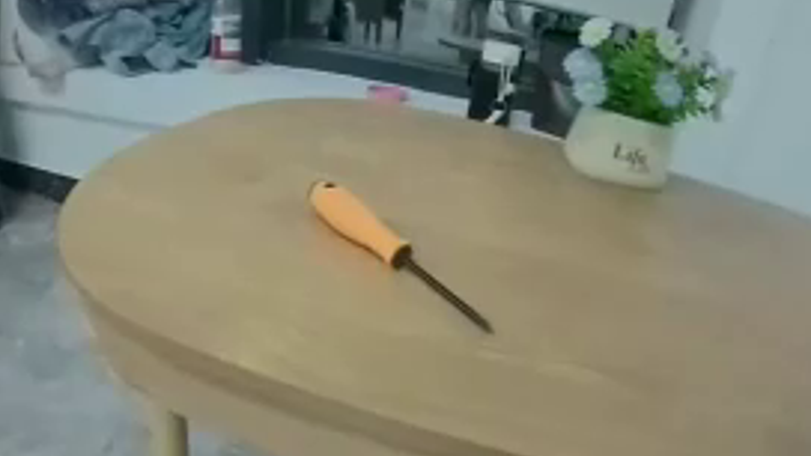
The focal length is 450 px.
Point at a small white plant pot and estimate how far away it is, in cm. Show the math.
Pixel: (615, 147)
Endpoints: (569, 136), (670, 163)
Span in the image = sqrt((670 - 569)**2 + (163 - 136)**2) = 105 px
Real span ~ 12.0 cm
Distance from the camera = focal length * real span / span in the image = 450 * 12.0 / 105 = 51.4 cm
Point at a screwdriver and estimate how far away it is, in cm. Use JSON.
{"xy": [338, 207], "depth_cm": 29.6}
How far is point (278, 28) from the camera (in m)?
1.030
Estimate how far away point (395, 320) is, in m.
0.240
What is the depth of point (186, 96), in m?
0.812
